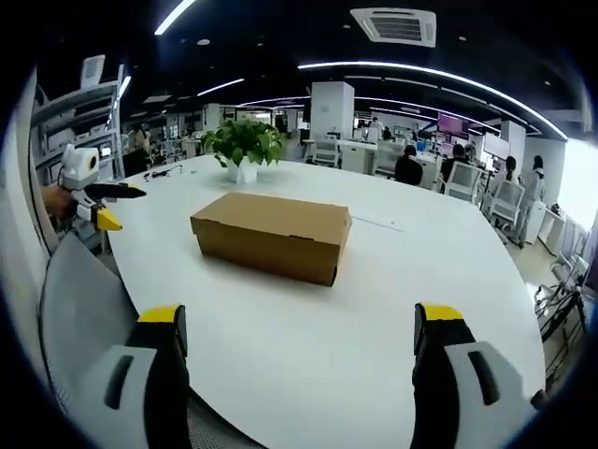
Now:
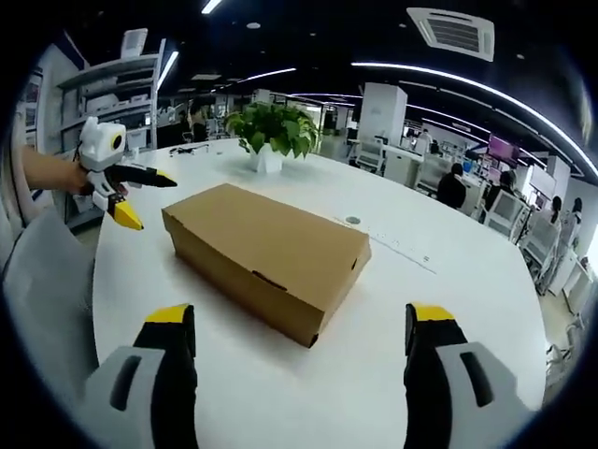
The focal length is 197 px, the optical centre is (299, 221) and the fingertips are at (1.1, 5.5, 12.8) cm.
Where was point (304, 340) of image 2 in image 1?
[325, 281]
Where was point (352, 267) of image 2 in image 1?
[345, 224]
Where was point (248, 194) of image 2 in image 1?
[255, 197]
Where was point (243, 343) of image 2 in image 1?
[279, 294]
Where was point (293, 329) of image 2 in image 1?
[316, 274]
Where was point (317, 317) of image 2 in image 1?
[334, 253]
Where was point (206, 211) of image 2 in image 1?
[232, 211]
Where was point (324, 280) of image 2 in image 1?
[331, 231]
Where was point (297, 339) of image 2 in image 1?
[320, 282]
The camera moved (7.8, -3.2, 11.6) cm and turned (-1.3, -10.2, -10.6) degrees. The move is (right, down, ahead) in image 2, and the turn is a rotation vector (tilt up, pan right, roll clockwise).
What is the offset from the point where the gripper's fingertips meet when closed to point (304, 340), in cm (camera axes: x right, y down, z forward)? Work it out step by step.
In image 1: (325, 281)
Lens distortion: too large to triangulate
Depth by eye: about 19.6 cm
Right of the camera: about 0.5 cm
Down from the camera: about 13.6 cm
From the fingertips = (right, down, depth) - fingertips = (0.5, 13.6, 19.6) - (1.1, 5.5, 12.8) = (-0.6, 8.1, 6.8) cm
Between the fingers? no
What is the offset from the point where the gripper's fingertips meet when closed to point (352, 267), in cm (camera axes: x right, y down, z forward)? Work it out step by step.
In image 1: (345, 224)
Lens distortion: small
Corrected for the turn = (345, 224) rotated by (1.3, 10.2, 10.6) degrees = (383, 232)
Disparity in y = 232 - 267 = -35 px
Pixels from centre = 232 - 221 = 11 px
Depth = (focal length * move down - pixels from centre * move ahead) / disparity = (197 * (-3.2) - 11 * 11.6) / (-35) = (-630.4 - 127.6) / (-35) = -758 / (-35) = 21.7 cm
Right of the camera: about 6.1 cm
Down from the camera: about 5.4 cm
From the fingertips = (right, down, depth) - fingertips = (6.1, 5.4, 21.7) - (1.1, 5.5, 12.8) = (5.0, -0.1, 8.9) cm
Between the fingers? no
